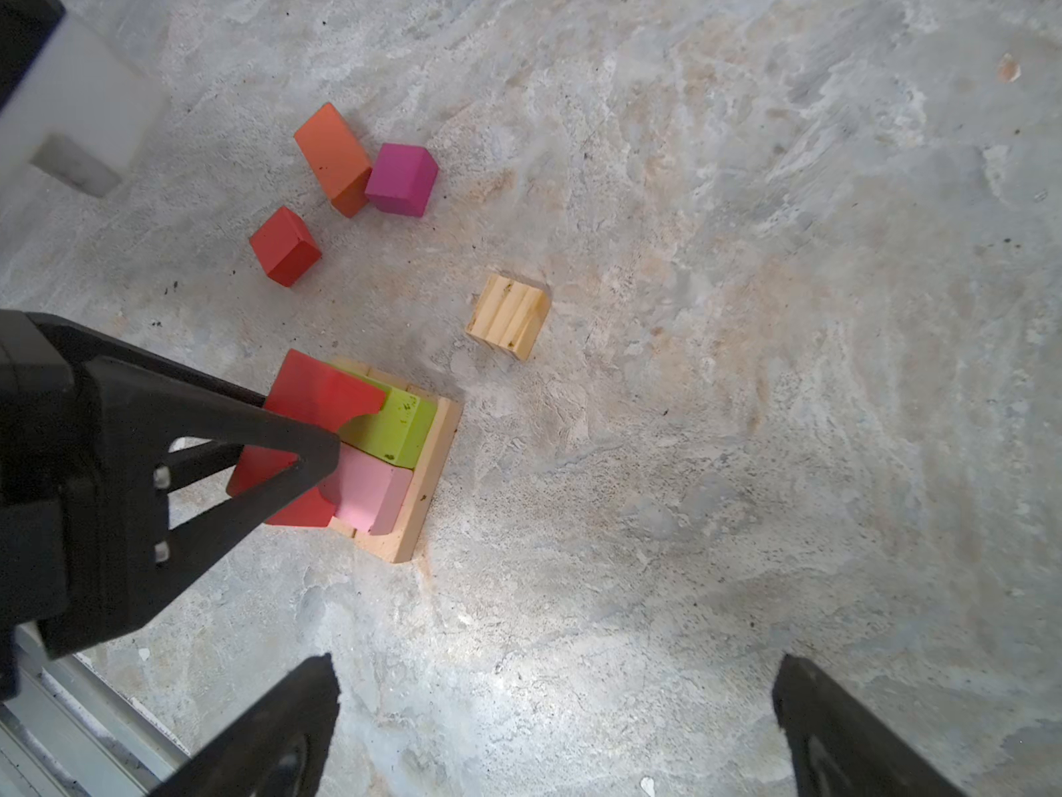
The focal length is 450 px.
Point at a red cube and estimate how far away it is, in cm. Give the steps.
Pixel: (284, 244)
Endpoints: (263, 225), (306, 270)
Apparent span = √((306 - 263)² + (270 - 225)²) = 62 px
True span ≈ 3.5 cm
Distance = focal length · true span / apparent span = 450 · 3.5 / 62 = 25.4 cm
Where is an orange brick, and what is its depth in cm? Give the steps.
Pixel: (337, 157)
Endpoints: (310, 117), (365, 204)
Apparent span = √((365 - 310)² + (204 - 117)²) = 103 px
True span ≈ 6.3 cm
Distance = focal length · true span / apparent span = 450 · 6.3 / 103 = 27.5 cm
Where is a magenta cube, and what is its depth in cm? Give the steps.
Pixel: (404, 172)
Endpoints: (372, 170), (431, 188)
Apparent span = √((431 - 372)² + (188 - 170)²) = 62 px
True span ≈ 3.4 cm
Distance = focal length · true span / apparent span = 450 · 3.4 / 62 = 24.7 cm
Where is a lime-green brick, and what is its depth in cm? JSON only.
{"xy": [391, 433], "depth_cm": 19.8}
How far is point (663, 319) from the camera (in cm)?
20.5
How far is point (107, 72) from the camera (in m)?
0.10
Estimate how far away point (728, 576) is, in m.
0.18
